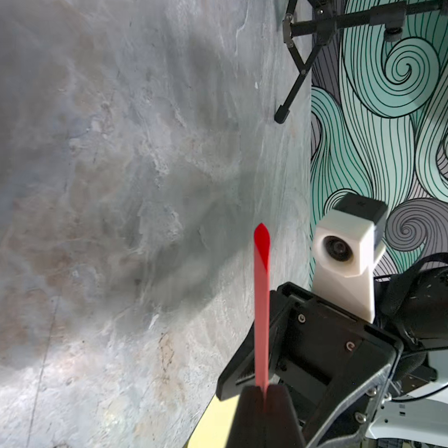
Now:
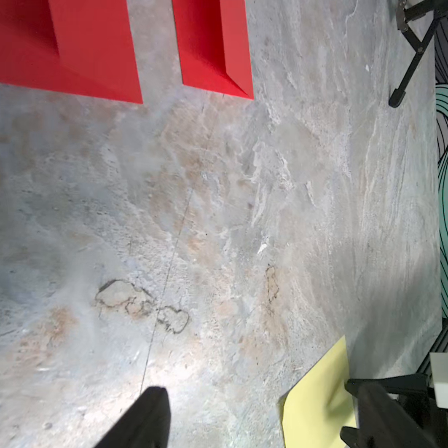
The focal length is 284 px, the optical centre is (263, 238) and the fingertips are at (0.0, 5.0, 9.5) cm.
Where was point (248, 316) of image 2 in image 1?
[142, 399]
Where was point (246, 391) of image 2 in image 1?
out of view
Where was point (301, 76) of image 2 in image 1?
[191, 111]
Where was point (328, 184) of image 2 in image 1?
[220, 221]
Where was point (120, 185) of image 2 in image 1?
out of view
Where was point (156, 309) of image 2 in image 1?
out of view
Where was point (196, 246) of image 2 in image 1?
[69, 363]
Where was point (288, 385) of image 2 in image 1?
[186, 436]
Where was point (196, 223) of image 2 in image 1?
[67, 335]
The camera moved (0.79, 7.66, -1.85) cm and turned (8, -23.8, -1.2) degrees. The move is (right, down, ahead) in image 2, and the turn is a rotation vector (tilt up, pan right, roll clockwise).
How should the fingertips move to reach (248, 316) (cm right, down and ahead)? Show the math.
Match in image 1: (142, 399)
Lens distortion: small
Corrected for the turn = (142, 399) rotated by (-8, 23.8, 1.2) degrees = (258, 437)
Disparity in y = 437 − 316 = 121 px
Pixels from centre = 437 − 238 = 199 px
Depth = (focal length × move down − pixels from centre × move ahead) ÷ disparity = (284 × 7.66 − 199 × (-1.85)) ÷ 121 = (2175.44 − (-368.15)) ÷ 121 = 2543.59 ÷ 121 = 21.0 cm
Right of the camera ≈ -1.1 cm
Down from the camera ≈ 5.4 cm
From the fingertips = (right, down, depth) − fingertips = (-1.1, 5.4, 21.0) − (0.0, 5.0, 9.5) = (-1.1, 0.4, 11.5) cm
Is that point where the fingertips would close? no
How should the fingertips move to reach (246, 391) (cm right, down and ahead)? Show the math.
Match in image 1: out of view, so can't triangulate
Depth ≈ 21.8 cm
Right of the camera ≈ -1.3 cm
Down from the camera ≈ 11.0 cm
From the fingertips = (right, down, depth) − fingertips = (-1.3, 11.0, 21.8) − (0.0, 5.0, 9.5) = (-1.3, 6.0, 12.3) cm
Is that point where the fingertips would close? no
